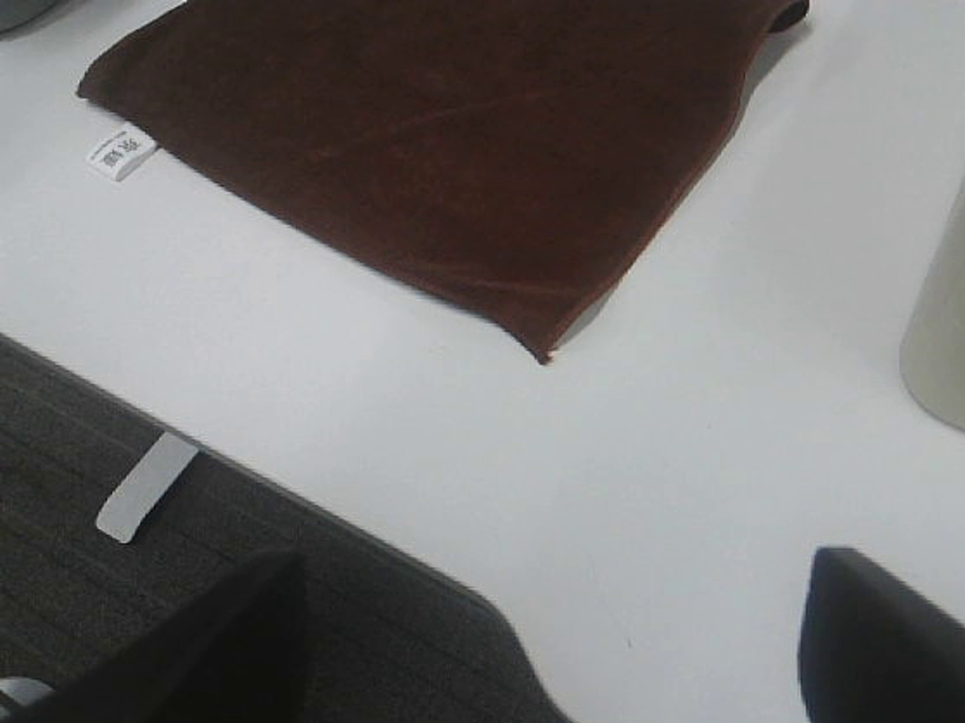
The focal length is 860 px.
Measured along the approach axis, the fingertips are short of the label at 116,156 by 37.7 cm.
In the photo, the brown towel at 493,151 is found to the left of the gripper.
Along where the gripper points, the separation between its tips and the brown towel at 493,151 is 36.8 cm.
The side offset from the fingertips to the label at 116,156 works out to 22.3 cm to the left.
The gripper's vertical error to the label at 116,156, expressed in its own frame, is 2.1 cm up.
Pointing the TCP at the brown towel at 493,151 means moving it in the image up.
